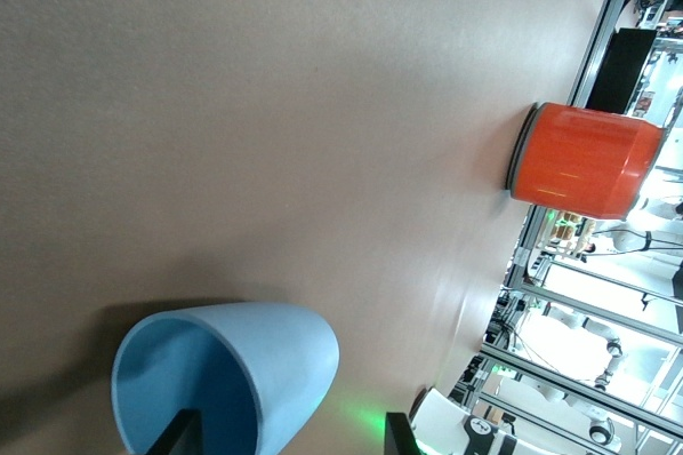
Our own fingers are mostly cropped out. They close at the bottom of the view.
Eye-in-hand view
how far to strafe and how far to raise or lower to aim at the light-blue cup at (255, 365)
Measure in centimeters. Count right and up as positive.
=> -1.3, 3.3
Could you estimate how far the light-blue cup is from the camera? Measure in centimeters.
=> 15.5
